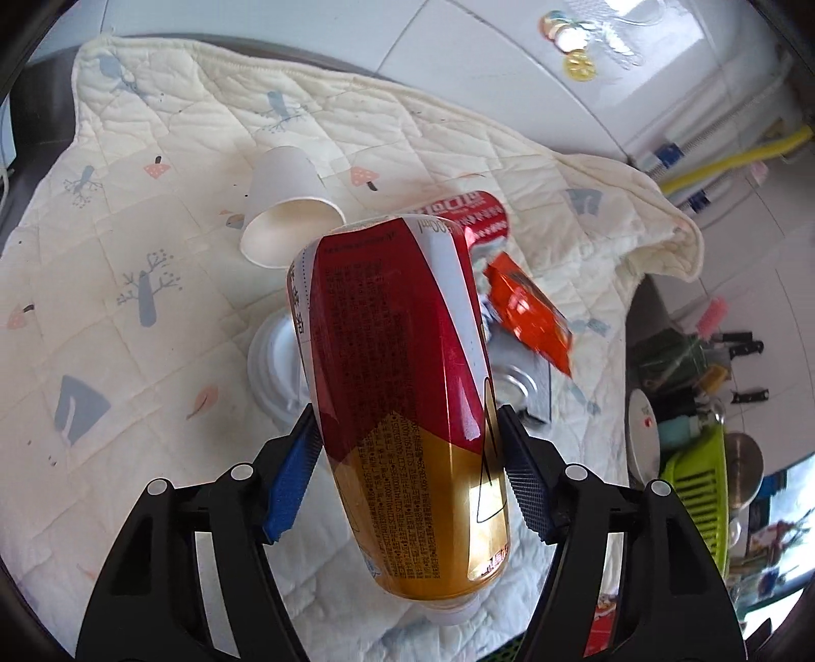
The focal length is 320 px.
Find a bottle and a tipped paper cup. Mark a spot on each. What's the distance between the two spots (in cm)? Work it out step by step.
Bottle: pixel (408, 397), depth ≈ 8.7 cm
Tipped paper cup: pixel (286, 214), depth ≈ 24.2 cm
Offset in the image plane ≈ 15.8 cm
Depth offset = 24.2 − 8.7 = 15.5 cm
Distance = √(offset in the image plane² + depth offset²) = √(15.8² + 15.5²) = 22.1 cm
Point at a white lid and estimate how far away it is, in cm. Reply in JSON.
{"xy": [270, 357], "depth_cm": 18.3}
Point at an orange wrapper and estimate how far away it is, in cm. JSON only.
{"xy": [530, 316], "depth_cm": 22.4}
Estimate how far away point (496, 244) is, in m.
0.28
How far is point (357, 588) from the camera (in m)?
0.15
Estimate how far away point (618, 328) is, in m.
0.41
